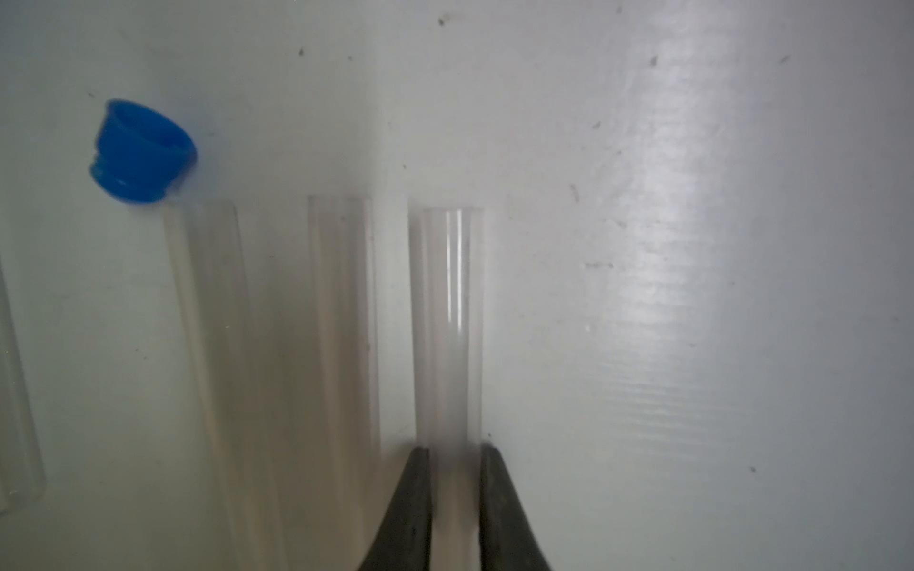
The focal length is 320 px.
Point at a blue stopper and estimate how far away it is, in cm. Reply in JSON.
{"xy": [147, 149], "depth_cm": 7.8}
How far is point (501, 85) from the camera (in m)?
0.075
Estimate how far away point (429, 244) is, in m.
0.085
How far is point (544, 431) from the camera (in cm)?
9.2
